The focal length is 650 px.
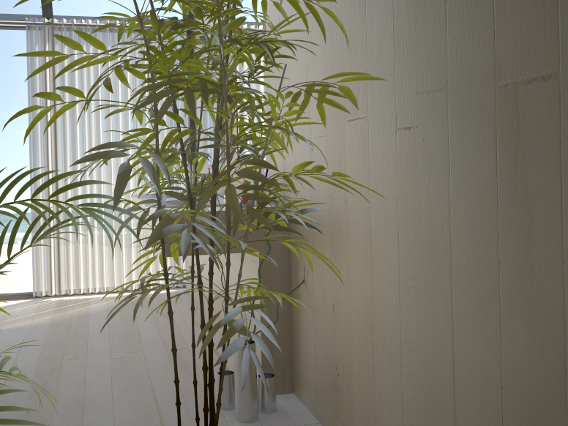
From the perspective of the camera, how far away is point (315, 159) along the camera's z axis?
2.36 metres

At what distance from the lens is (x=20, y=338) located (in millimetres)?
3723

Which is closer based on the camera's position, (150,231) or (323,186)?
(323,186)

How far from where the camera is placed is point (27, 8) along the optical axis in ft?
46.5

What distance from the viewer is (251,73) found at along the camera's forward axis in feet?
4.86

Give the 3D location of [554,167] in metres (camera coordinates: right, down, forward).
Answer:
(0.47, -0.08, 1.13)

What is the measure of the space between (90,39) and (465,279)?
965mm

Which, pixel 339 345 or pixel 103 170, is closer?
pixel 339 345

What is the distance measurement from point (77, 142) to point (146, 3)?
430 inches

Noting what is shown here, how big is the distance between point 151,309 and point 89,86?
68.2 inches

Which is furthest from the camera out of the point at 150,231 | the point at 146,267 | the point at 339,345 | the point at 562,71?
the point at 150,231

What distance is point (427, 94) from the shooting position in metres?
1.54

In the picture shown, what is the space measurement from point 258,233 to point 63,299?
2.74m

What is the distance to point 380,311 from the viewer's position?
187 centimetres

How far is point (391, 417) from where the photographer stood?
1831 millimetres

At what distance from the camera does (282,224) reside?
1684 millimetres

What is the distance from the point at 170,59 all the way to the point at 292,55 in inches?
51.6

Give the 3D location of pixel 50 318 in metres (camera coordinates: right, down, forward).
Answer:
(-1.53, 0.69, 4.24)

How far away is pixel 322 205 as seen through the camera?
2.30 meters

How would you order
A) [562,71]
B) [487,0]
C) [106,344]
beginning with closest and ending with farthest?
[562,71]
[487,0]
[106,344]

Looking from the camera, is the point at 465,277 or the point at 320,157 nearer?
the point at 465,277

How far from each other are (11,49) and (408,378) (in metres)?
14.6

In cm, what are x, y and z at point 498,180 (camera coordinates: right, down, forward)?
(42, -7, 129)
